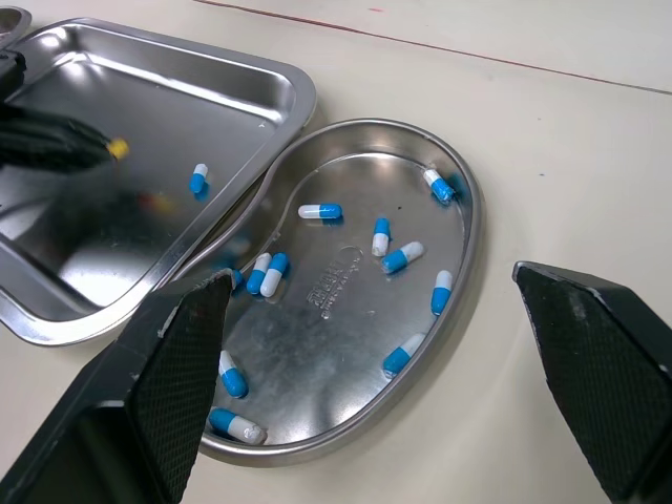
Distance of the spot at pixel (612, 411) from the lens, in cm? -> 6.8 cm
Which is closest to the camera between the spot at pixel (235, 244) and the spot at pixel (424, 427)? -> the spot at pixel (424, 427)
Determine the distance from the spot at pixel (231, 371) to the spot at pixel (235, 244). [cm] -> 6.1 cm
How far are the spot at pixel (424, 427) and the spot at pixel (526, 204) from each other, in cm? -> 11.3 cm
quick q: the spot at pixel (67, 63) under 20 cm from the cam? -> no
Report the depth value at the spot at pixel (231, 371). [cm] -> 17.0 cm
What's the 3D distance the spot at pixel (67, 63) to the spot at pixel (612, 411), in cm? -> 45.0 cm
